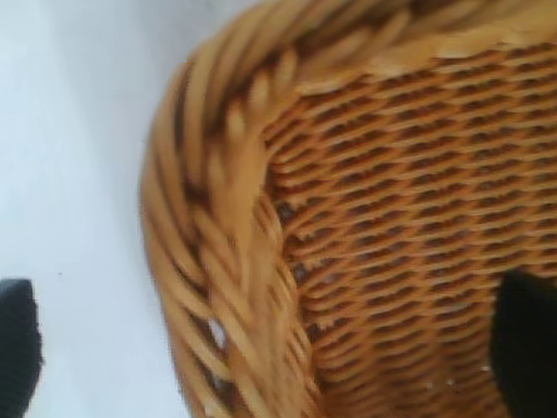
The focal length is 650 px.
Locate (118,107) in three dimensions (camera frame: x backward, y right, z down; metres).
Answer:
(-0.194, -0.048, -0.031)

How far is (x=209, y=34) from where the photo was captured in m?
0.20

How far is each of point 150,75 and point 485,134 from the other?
0.349 feet

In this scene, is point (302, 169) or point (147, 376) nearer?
point (302, 169)

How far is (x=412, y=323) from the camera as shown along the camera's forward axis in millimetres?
220

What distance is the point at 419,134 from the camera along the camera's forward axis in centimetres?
19.9

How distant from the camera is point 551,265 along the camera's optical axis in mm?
229

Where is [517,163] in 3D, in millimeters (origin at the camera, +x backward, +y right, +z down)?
(-213, 78, -15)

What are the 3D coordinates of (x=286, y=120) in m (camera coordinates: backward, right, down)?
(-0.186, 0.002, -0.026)

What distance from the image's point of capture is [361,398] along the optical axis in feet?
0.73

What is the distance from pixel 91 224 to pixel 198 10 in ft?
0.24

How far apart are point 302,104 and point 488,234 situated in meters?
0.08

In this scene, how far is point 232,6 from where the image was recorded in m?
0.20

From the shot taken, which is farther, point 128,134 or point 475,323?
point 475,323

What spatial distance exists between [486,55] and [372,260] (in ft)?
0.24

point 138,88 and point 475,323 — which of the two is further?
point 475,323

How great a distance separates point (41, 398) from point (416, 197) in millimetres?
137

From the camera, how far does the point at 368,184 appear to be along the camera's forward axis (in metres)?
0.20

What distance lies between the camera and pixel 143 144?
19.9 centimetres

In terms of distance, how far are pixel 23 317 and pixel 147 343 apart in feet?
0.34

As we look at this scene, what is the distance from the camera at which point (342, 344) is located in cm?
21.4
